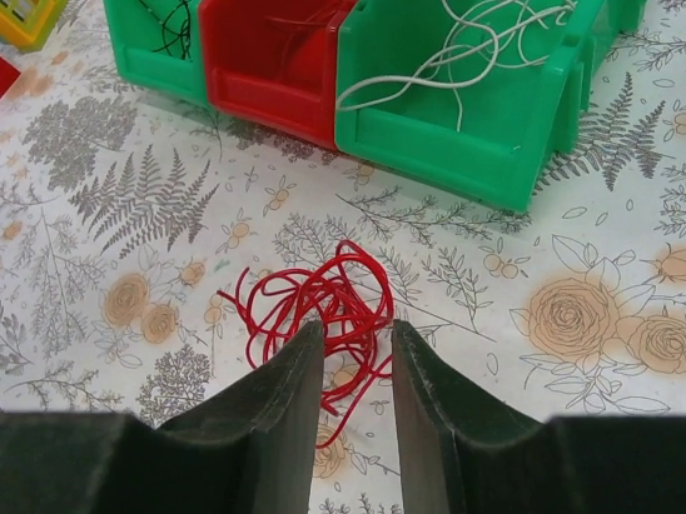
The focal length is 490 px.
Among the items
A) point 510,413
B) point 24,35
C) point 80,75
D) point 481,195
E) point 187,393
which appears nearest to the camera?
point 510,413

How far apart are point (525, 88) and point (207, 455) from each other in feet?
0.998

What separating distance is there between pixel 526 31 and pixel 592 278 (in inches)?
6.78

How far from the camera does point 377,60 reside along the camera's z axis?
279 mm

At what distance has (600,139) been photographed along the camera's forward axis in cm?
26.5

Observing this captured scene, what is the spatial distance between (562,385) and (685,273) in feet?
0.254

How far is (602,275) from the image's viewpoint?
234 millimetres

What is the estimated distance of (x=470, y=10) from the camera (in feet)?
1.100

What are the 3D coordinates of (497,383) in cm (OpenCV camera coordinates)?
(7.4, 6.1, 23.2)

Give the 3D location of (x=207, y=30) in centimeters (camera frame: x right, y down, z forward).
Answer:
(-8.9, -14.8, 32.8)

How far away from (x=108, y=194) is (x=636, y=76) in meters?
0.388

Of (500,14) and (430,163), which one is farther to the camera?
(500,14)

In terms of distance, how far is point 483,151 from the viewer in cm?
23.7

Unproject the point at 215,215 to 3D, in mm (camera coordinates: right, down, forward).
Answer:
(-90, -29, 352)

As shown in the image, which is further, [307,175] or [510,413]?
[307,175]

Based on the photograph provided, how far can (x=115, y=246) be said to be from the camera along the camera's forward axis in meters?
0.380

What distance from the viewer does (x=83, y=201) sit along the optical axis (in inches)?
16.53

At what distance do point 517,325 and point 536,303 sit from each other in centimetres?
1.5

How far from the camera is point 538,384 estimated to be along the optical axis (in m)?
0.224

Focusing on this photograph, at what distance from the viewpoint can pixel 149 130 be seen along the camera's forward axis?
426mm

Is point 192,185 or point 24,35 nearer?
point 192,185

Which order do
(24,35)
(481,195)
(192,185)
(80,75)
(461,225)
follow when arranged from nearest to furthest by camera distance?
(481,195) → (461,225) → (192,185) → (80,75) → (24,35)

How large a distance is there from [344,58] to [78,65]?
391 millimetres
